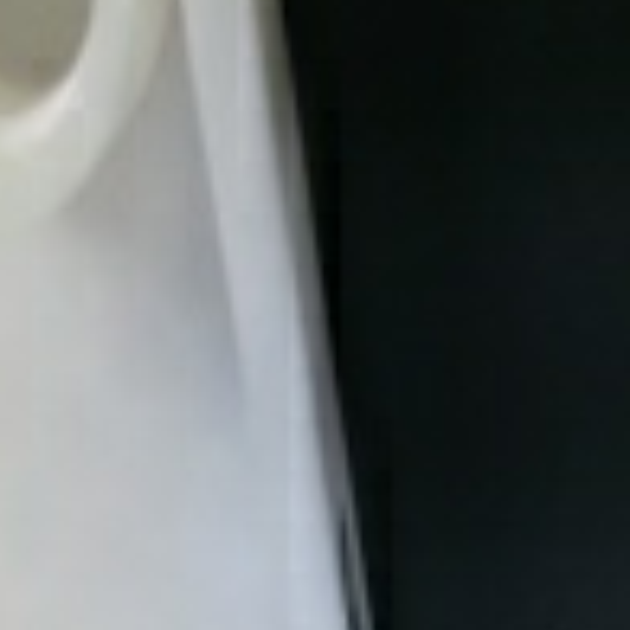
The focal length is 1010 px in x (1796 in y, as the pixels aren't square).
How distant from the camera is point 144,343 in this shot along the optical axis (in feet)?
0.43

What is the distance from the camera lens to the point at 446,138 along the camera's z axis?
0.422 ft

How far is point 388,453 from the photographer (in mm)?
134

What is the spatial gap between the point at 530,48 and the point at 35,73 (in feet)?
0.19

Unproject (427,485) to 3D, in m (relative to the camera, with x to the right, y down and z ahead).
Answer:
(0.015, 0.013, 0.135)

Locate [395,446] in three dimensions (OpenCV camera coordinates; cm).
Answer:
(1.1, 1.0, 13.4)

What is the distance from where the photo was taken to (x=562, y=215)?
0.13m

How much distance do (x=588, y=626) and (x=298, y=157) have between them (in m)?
0.05

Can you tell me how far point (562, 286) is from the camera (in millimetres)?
131

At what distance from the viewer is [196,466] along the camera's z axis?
133mm

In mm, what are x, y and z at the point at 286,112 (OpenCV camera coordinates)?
(-3, -14, 128)

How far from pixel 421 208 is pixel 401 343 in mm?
10

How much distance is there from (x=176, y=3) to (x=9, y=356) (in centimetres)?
3.2

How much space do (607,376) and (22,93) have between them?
0.247ft

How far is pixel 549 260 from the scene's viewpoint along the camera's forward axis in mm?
131

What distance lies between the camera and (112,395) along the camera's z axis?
13.2 centimetres

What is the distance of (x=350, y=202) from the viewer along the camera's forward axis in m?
0.13
